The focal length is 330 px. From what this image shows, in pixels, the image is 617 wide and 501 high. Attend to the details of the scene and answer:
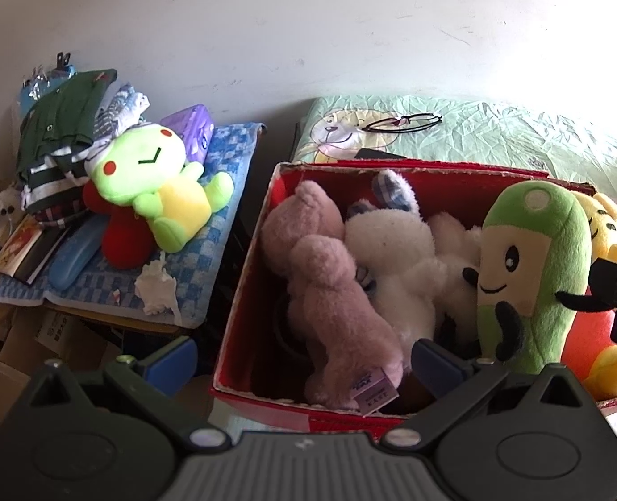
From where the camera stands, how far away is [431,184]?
0.252 meters

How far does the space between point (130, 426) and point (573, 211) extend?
0.204 meters

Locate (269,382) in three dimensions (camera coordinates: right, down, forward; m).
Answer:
(-0.029, 0.099, 0.234)

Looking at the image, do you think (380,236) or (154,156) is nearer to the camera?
(380,236)

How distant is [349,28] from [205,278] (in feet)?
1.545

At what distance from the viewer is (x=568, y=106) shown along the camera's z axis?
1.538 ft

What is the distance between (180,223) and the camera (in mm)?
380

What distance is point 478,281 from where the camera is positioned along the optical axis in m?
0.196

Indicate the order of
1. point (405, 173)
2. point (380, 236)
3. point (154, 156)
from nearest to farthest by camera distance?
point (380, 236), point (405, 173), point (154, 156)

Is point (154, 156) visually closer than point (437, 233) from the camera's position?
No

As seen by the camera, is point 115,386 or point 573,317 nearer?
point 115,386

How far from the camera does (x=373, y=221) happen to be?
21.6cm

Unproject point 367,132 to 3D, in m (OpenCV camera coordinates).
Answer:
(0.092, -0.187, 0.495)

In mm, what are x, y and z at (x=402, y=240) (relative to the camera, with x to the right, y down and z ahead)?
(59, -7, 204)

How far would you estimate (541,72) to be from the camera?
1.439 feet

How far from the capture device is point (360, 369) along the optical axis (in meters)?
0.148

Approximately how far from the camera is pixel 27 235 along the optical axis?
0.499 metres

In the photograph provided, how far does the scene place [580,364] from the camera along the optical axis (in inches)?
5.82

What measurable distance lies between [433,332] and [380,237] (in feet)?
0.223

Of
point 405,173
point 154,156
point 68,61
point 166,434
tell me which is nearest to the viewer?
point 166,434

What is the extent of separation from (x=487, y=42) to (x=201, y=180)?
1.787ft

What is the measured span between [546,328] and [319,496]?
154 mm

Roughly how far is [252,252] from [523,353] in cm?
17.6
